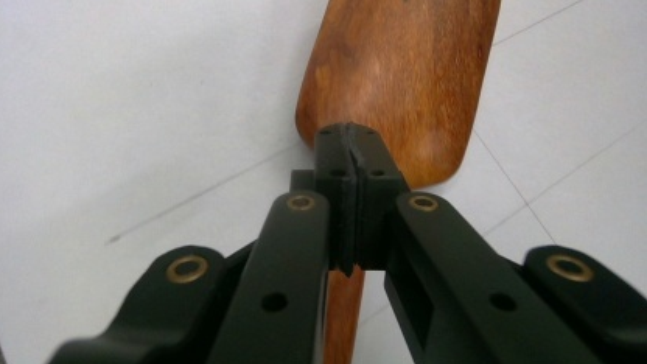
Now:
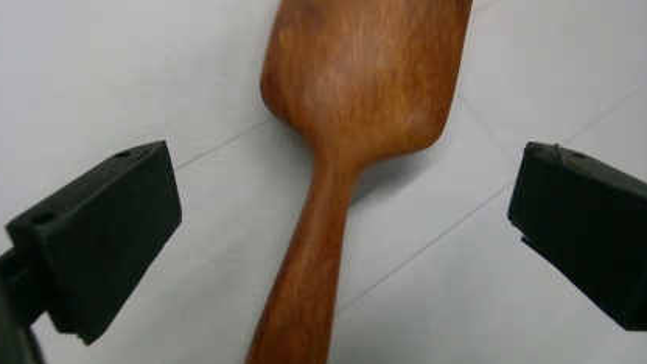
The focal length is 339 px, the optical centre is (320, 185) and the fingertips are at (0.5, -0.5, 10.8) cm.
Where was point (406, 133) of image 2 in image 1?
[428, 169]
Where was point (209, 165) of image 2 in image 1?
[241, 186]
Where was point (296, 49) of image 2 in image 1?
[331, 86]
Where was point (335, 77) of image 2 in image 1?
[366, 115]
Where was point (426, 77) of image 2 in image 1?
[448, 118]
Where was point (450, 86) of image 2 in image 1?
[468, 127]
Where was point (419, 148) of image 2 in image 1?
[438, 181]
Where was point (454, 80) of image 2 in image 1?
[472, 121]
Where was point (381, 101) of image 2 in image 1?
[408, 140]
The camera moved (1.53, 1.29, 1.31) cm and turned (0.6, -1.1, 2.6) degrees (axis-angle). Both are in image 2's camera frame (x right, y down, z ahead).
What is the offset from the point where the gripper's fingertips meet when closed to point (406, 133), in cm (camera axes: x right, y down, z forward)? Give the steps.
Same point in image 1: (428, 169)
Lens distortion: small
Corrected for the turn = (428, 169) rotated by (-0.6, 1.1, -2.6) degrees = (434, 167)
Parallax in y = 167 − 133 = 34 px
Pixels from centre = 167 − 185 = -18 px
Depth = (focal length × move down − pixels from centre × move ahead) / parallax = (339 × 1.29 − (-18) × 1.31) / 34 = (437.31 − (-23.58)) / 34 = 460.89 / 34 = 13.6 cm
Right of the camera = (x − centre x) × depth / focal length = (406 − 320) × 13.6 / 339 = 3.5 cm
Down from the camera = (y − centre y) × depth / focal length = (133 − 185) × 13.6 / 339 = -2.1 cm
From the fingertips = (right, down, depth) − fingertips = (3.5, -2.1, 13.6) − (0.5, -0.5, 10.8) = (3.0, -1.6, 2.8) cm
Is that point where the fingertips would close? no
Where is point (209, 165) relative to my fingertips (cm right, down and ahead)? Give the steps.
Same point in image 1: (241, 186)
Lens distortion: small
Corrected for the turn = (241, 186) rotated by (-0.6, 1.1, -2.6) degrees = (248, 193)
Parallax in x = 248 − 209 = 39 px
Pixels from centre = 248 − 320 = -72 px
Depth = (focal length × move right − pixels from centre × move ahead) / parallax = (339 × 1.53 − (-72) × 1.31) / 39 = (518.67 − (-94.32)) / 39 = 612.99 / 39 = 15.7 cm
Right of the camera = (x − centre x) × depth / focal length = (209 − 320) × 15.7 / 339 = -5.1 cm
Down from the camera = (y − centre y) × depth / focal length = (165 − 185) × 15.7 / 339 = -0.9 cm
From the fingertips = (right, down, depth) − fingertips = (-5.1, -0.9, 15.7) − (0.5, -0.5, 10.8) = (-5.6, -0.4, 4.9) cm
Is that point where the fingertips would close? no
